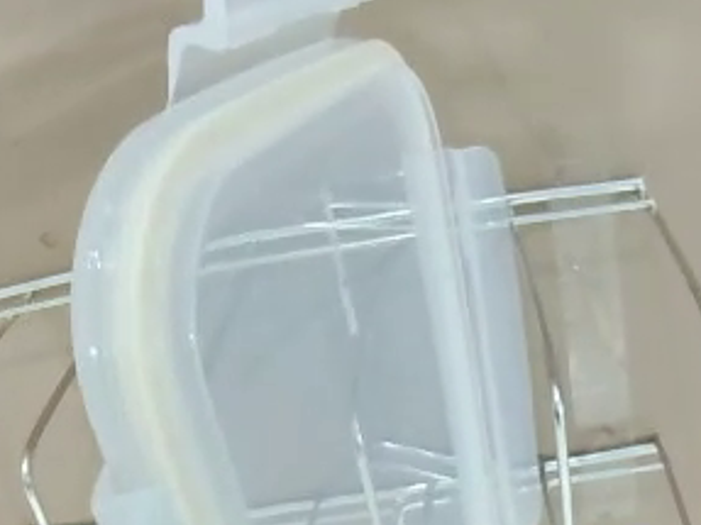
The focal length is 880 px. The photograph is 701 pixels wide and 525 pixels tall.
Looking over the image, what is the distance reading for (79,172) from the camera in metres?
0.257

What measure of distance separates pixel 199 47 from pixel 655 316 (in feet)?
0.588

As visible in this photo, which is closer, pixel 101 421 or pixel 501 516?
pixel 101 421

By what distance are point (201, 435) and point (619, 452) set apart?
0.641ft

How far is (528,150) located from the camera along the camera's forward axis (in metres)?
0.241

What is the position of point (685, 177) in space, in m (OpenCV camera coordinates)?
(0.093, -0.026, 0.238)

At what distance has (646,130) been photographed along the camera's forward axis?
0.235 meters

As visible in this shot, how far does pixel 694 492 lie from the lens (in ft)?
0.888

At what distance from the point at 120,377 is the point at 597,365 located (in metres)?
0.189

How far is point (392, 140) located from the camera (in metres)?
0.189

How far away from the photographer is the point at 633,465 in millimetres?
269

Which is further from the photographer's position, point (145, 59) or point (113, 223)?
point (145, 59)

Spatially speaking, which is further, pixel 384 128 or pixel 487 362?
pixel 487 362

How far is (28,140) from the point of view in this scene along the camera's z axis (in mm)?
255

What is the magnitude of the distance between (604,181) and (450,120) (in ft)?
0.151

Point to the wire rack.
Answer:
(284, 516)

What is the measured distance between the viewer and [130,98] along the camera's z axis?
24.8 cm

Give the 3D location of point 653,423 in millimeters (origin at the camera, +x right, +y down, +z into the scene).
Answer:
(95, 49, 264)
